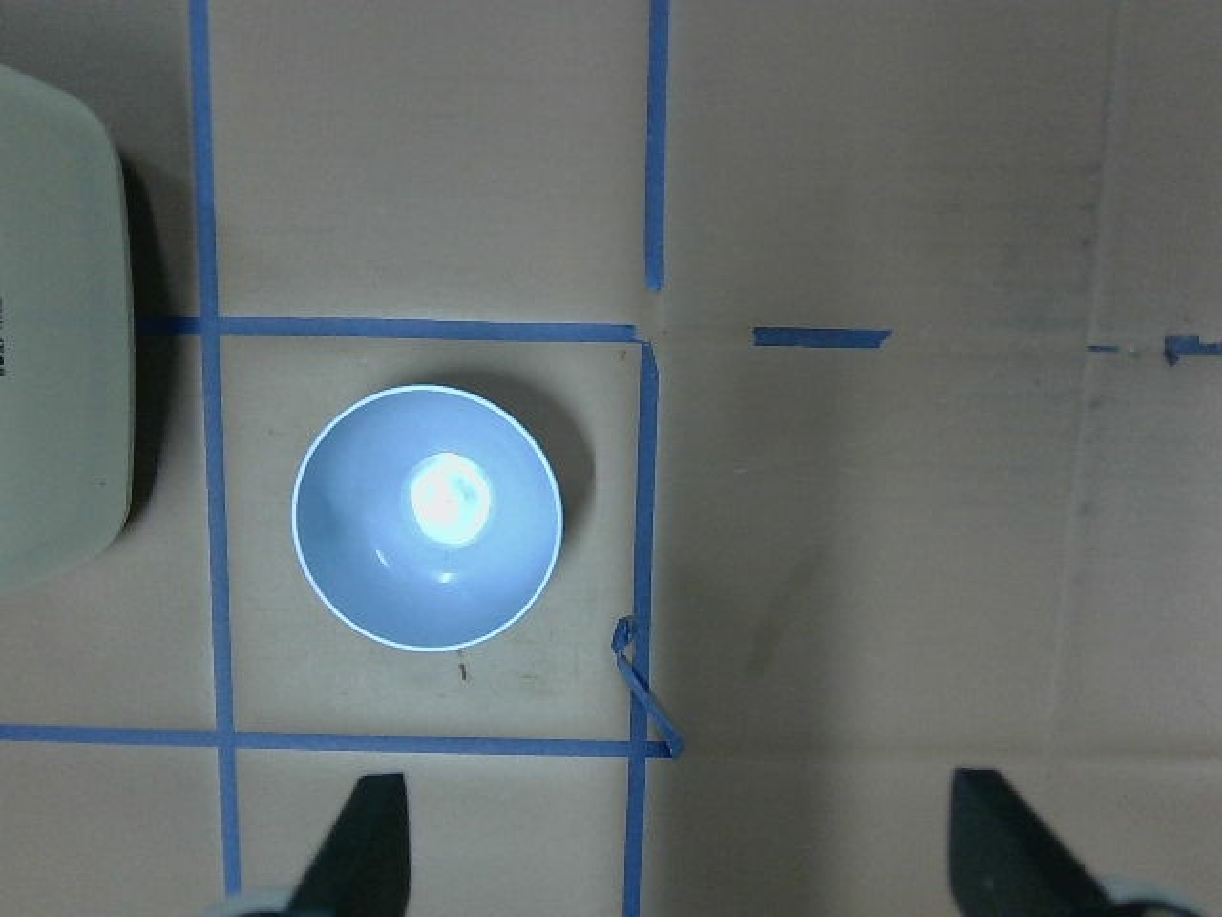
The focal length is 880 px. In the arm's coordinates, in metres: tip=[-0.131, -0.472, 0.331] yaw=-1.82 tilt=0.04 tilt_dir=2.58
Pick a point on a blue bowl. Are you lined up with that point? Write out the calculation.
Blue bowl: pixel (426, 495)
Going straight down, the gripper lands at: (645, 480)
Error right in the image ≈ -0.122 m
Error up in the image ≈ -0.007 m
Image right, in the arm's axes = (cos(yaw), sin(yaw)) = (cos(-1.82), sin(-1.82)) = (-0.247, -0.969)
Image up, in the arm's axes = (-sin(yaw), cos(yaw)) = (0.969, -0.247)
Move = error right × image right + error up × image up = -0.122 × (-0.247, -0.969) + (-0.007) × (0.969, -0.247) = (0.023, 0.120) m
Goal = tip + move = (-0.131, -0.472) + (0.023, 0.120) = (-0.108, -0.352) m
Length of the move = √(0.023² + 0.120²) = 0.122 m
Lined up (within 0.02 m)? 0.122 ≥ 0.02, so no
